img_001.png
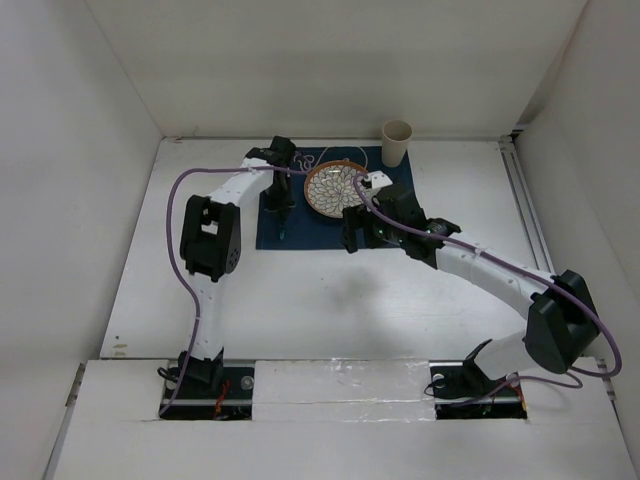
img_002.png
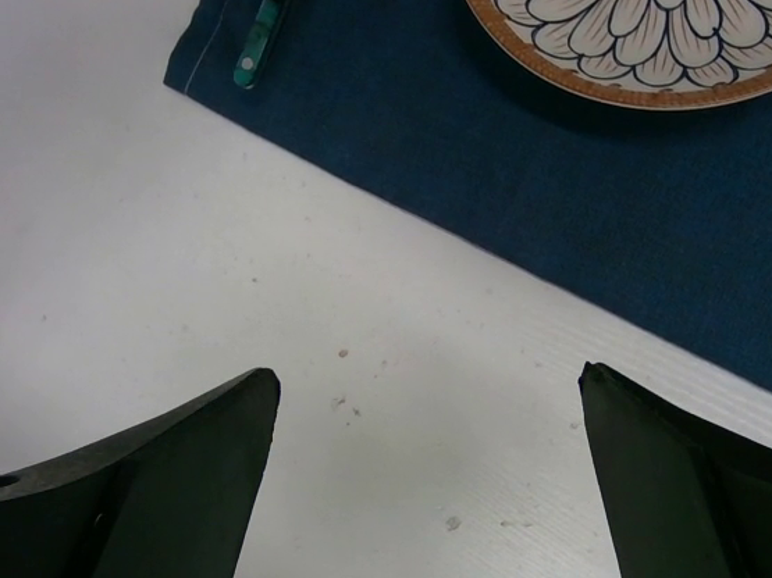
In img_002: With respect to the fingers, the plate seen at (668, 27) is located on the right.
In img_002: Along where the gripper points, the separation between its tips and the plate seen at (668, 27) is 17.8 centimeters.
